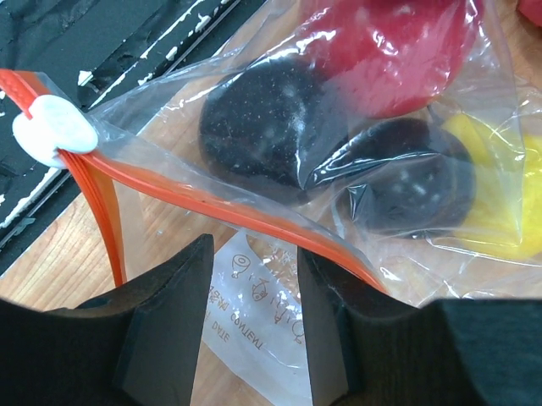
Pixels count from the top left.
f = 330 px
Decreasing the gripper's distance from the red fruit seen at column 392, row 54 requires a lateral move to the right.
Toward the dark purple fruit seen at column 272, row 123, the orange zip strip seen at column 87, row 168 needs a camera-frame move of 54 millimetres right, 31 millimetres up and 77 millimetres forward.
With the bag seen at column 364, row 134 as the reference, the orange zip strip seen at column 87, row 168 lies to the left in the picture.
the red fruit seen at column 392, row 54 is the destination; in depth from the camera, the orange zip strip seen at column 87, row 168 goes farther
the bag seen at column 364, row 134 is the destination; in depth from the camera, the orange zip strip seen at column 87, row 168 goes farther
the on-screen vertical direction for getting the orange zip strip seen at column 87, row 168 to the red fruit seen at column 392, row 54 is up
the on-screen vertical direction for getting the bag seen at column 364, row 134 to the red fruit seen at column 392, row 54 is up
